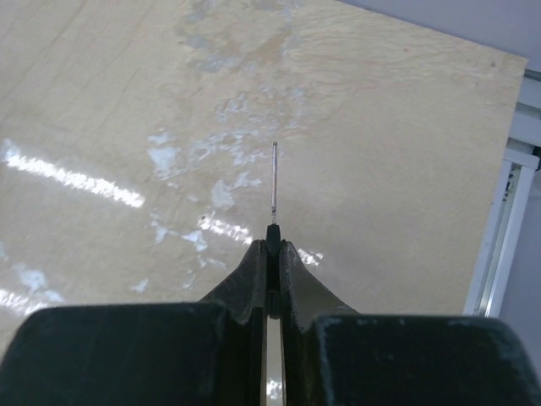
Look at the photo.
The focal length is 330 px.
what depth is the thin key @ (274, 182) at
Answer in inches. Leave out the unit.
9.1
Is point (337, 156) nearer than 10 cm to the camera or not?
no
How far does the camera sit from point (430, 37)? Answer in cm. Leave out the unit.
24.3
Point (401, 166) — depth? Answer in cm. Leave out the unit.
23.5
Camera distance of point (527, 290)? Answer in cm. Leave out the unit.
25.0
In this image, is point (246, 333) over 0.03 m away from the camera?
yes
